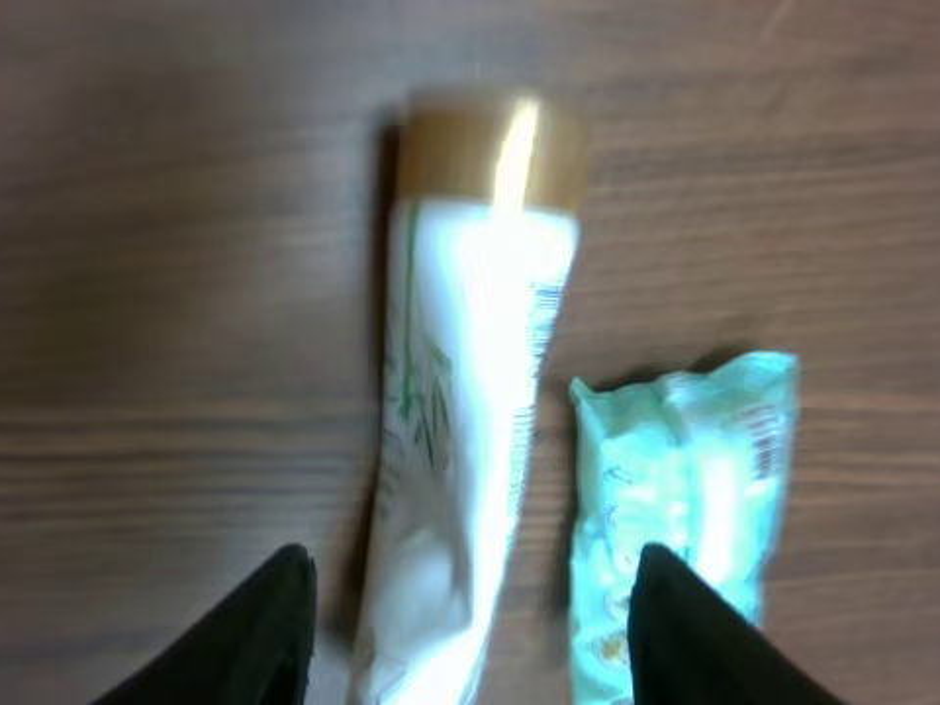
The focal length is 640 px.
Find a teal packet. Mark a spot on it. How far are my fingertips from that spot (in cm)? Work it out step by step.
Where the fingertips would meet: at (458, 579), depth ≈ 9.5 cm
Teal packet: at (686, 437), depth ≈ 20.2 cm
Forward = object depth - fingertip depth = 20.2 - 9.5 = 10.7 cm
Right of the fingertips ≈ 7.1 cm
Down from the fingertips ≈ -0.7 cm
Straight-line distance = √(forward² + right² + down²) = √(10.7² + 7.1² + (-0.7)²) = 12.9 cm
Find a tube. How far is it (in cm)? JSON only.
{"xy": [490, 165], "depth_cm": 14.8}
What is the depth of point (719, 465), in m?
0.20
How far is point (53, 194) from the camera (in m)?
0.17
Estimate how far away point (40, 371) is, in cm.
17.4
